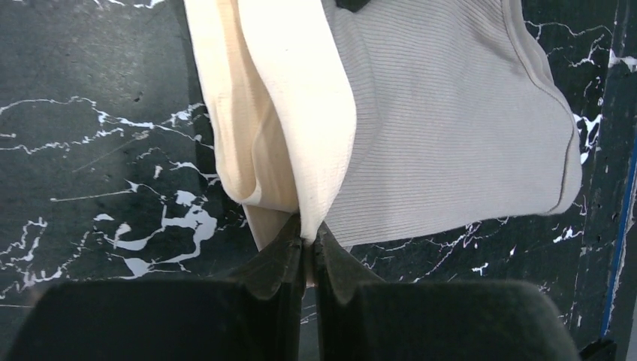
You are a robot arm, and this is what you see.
In this image, the depth of pixel (x=75, y=31) is roughly 11.1 cm.
Looking through the camera, pixel (x=128, y=225) is about 12.9 cm away.
From the viewpoint of this photo, pixel (x=272, y=283) is 7.3 cm away.
Judging by eye, pixel (x=505, y=28) is 19.1 cm from the camera.
The depth at pixel (x=390, y=204) is 18.2 cm.
